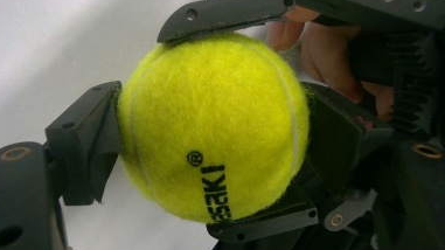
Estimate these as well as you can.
11 cm wide hole, the ball seen at (207, 109) pass or not
(yes/no)
Yes.
Camera distance of the ball seen at (207, 109)? Roughly is fine.
Its depth is about 6 cm.
